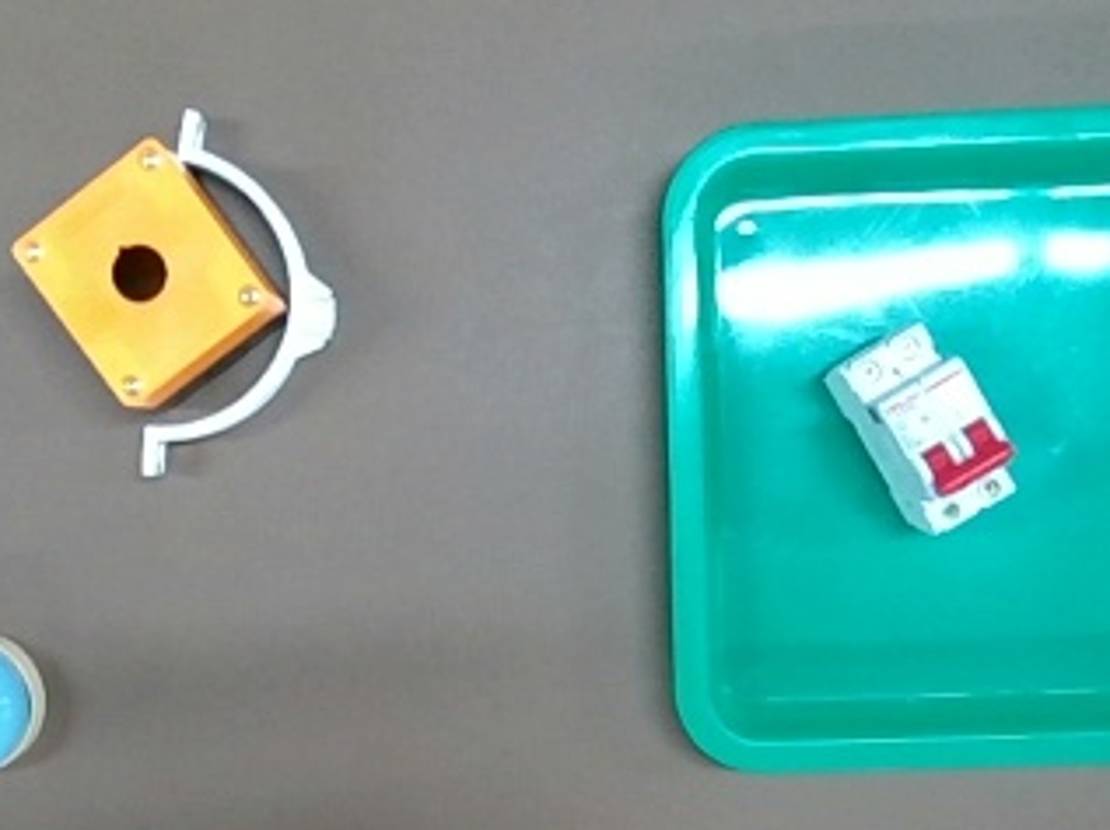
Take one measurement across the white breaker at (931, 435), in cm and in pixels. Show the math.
True size ≈ 7.6 cm
Edge pixels: (879, 344), (976, 514)
Apparent size = √((976 − 879)² + (514 − 344)²) = 196 px
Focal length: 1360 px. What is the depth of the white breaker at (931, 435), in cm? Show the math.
Depth = focal length × true size / apparent size = 1360 × 7.6 / 196 = 52.7 cm
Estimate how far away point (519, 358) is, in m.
0.57
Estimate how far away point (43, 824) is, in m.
0.61
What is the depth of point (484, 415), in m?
0.58
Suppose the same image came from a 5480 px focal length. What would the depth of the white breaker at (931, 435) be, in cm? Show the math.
Depth = focal length × true size / apparent size = 5480 × 7.6 / 196 = 212.5 cm
